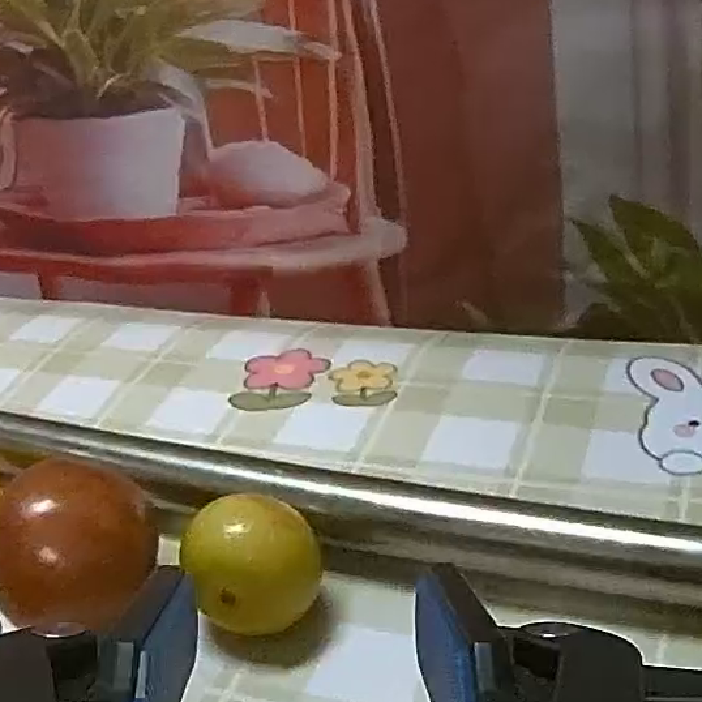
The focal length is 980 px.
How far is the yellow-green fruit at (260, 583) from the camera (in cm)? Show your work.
Physical size ≈ 4.7 cm
Edge pixels: (226, 497), (280, 630)
Size in the image = √((280 − 226)² + (630 − 497)²) = 144 px
Depth = focal length × physical size / size in the image = 980 × 4.7 / 144 = 32.0 cm
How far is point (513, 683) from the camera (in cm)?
10.3
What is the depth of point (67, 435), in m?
0.40
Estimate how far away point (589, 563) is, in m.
0.30
